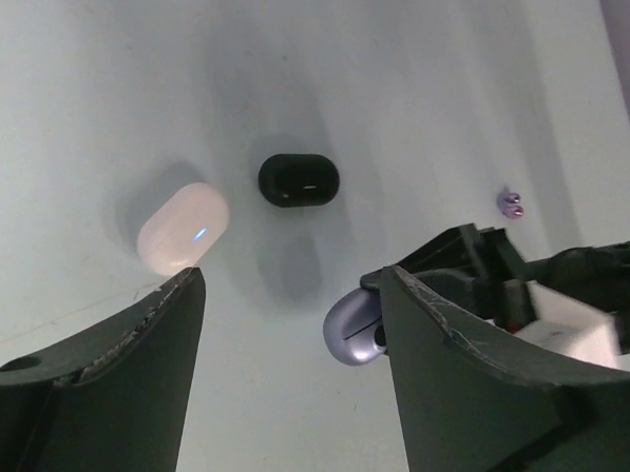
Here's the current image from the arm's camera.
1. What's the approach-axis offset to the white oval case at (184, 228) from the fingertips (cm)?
9.5 cm
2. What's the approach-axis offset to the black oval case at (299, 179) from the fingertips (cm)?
15.2 cm
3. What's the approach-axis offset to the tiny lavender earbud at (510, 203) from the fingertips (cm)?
24.2 cm
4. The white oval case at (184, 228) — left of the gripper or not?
yes
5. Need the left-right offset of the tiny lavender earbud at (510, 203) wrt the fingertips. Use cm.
23.0 cm to the right
